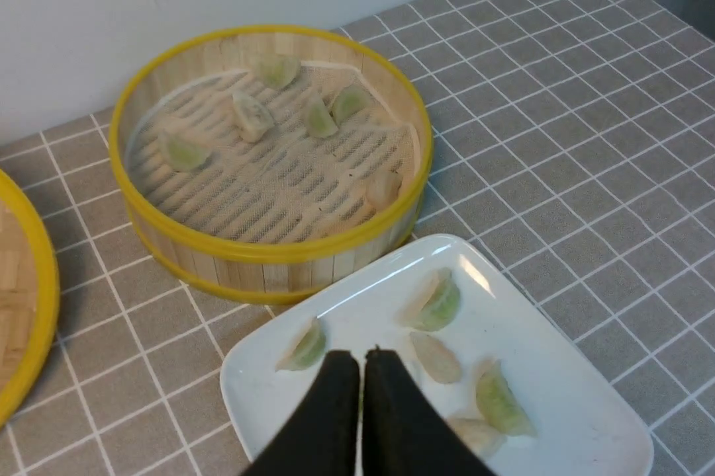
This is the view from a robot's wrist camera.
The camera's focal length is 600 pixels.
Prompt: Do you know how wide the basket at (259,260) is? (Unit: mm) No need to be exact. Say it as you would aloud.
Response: two hundred sixty-three millimetres

